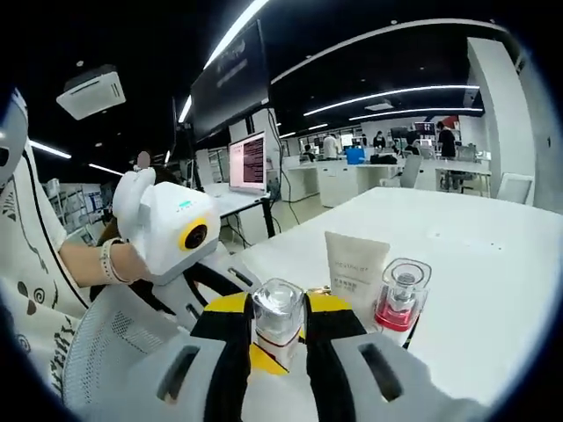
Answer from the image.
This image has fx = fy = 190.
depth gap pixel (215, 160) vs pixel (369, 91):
164.2 centimetres
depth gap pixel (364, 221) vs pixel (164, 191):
49.4 centimetres
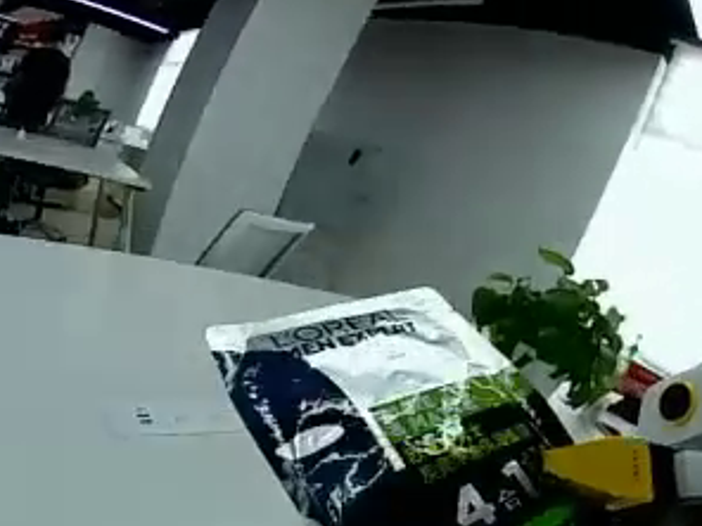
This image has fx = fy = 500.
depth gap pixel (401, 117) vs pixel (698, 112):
119.2 centimetres
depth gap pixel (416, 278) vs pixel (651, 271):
81.6 centimetres
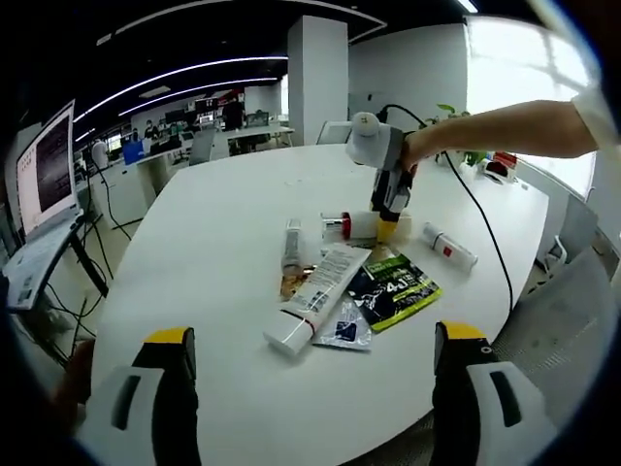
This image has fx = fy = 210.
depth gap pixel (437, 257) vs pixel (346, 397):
16.0 centimetres
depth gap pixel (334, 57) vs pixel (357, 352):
195.2 centimetres
